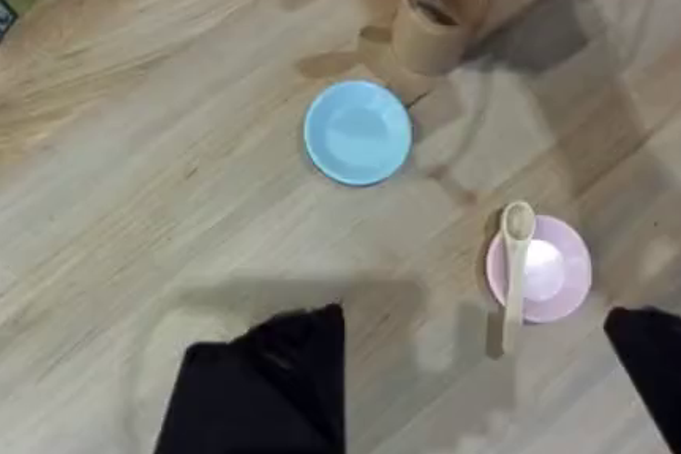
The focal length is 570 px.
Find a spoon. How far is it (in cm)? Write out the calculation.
Position in the image: (517, 214)
Edges: (518, 201), (518, 329)
Apparent span = 329 − 201 = 128 px
True span ≈ 9.4 cm
Depth = focal length × true span / apparent span = 570 × 9.4 / 128 = 41.9 cm
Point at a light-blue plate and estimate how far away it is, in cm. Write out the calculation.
Position in the image: (356, 119)
Edges: (320, 95), (395, 170)
Apparent span = √((395 − 320)² + (170 − 95)²) = 106 px
True span ≈ 7.8 cm
Depth = focal length × true span / apparent span = 570 × 7.8 / 106 = 41.9 cm
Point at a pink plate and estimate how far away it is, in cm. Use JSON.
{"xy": [560, 269], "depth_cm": 42.8}
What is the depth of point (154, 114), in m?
0.422
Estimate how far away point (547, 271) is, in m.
0.429
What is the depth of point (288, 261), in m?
0.417
